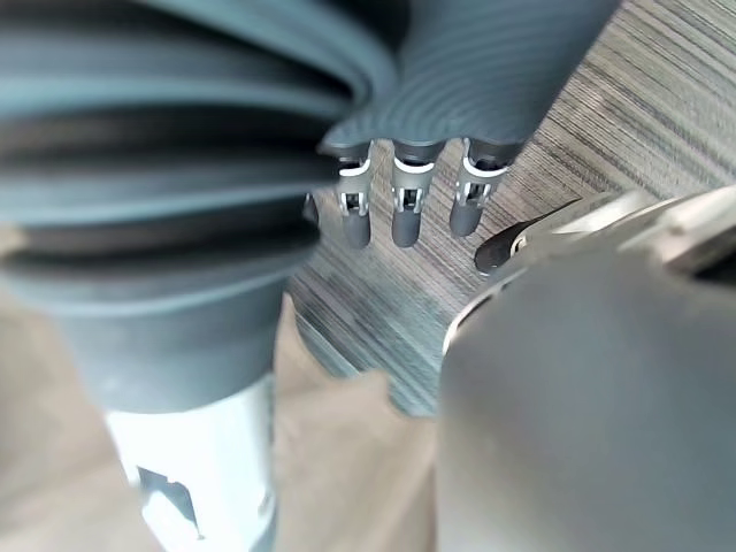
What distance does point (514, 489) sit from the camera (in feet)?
0.30

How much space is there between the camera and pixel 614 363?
9.6 cm

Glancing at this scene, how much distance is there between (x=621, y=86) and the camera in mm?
486

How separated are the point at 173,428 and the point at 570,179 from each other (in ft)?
2.01

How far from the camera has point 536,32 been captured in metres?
0.06

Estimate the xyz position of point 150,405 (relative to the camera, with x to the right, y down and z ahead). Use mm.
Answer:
(-40, 22, 66)

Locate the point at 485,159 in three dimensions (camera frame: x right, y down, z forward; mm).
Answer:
(47, -48, 129)

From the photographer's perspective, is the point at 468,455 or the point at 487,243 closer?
the point at 468,455

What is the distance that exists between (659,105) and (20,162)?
0.67 m

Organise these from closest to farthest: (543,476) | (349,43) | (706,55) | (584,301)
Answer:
(349,43) → (543,476) → (584,301) → (706,55)

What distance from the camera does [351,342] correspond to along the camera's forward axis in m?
0.72

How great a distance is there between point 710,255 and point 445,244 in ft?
1.68

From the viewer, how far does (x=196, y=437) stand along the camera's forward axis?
0.07 meters

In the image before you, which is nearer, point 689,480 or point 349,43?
point 349,43

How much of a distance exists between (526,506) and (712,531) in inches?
1.44

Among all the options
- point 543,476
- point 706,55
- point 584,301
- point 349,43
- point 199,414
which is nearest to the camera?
point 349,43

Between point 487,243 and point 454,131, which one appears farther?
point 487,243

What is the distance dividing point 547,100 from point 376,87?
0.154 ft

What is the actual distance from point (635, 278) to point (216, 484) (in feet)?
0.43

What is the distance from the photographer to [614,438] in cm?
8.6

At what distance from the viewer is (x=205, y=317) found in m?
0.06

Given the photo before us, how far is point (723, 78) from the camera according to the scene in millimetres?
444

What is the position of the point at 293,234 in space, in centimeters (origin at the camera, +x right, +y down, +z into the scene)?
(-1.2, -1.0, 6.4)
